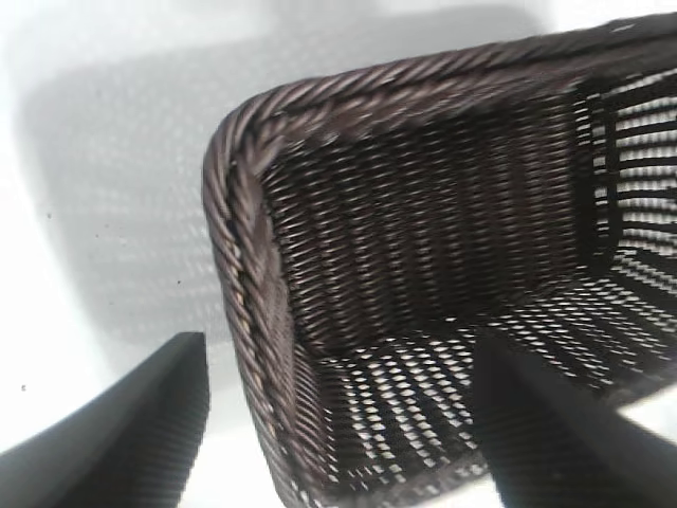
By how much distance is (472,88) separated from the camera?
20.8 cm

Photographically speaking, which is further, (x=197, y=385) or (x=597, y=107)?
(x=597, y=107)

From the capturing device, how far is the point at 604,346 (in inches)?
11.41

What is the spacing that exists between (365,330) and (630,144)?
0.617ft

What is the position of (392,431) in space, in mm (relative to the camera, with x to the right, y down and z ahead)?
(23, 91, 262)

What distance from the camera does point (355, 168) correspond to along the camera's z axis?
0.953 ft

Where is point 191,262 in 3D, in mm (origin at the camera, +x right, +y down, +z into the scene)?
(-78, 12, 279)

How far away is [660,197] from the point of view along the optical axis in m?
0.312

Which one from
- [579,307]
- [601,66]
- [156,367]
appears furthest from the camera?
[579,307]

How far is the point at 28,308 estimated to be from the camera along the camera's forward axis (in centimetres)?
25.7

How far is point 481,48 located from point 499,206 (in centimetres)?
14.3

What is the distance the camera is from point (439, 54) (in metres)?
0.195

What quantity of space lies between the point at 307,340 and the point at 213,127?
125mm

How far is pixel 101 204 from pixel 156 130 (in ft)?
0.142

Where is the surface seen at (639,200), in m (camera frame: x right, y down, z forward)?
(0.174, -0.023, 0.326)

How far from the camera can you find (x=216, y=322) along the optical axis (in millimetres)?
290

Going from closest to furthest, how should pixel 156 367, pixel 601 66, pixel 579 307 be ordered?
pixel 156 367
pixel 601 66
pixel 579 307

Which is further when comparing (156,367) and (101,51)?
(101,51)

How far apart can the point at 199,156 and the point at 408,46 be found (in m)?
0.127

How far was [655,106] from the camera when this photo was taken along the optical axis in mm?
298

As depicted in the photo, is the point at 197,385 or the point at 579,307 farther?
the point at 579,307

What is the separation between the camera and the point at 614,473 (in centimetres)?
6.9

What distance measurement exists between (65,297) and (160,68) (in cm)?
11.8
